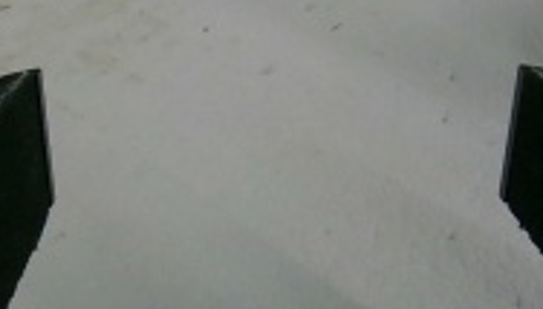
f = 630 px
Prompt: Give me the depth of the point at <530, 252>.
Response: 15.2 cm.

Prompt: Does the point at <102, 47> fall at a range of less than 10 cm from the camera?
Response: nope

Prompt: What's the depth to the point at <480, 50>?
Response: Somewhere near 20.3 cm.

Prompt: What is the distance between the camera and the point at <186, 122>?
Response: Roughly 18.3 cm.

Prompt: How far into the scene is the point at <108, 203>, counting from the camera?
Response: Close to 16.3 cm.

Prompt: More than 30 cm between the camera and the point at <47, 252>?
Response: nope

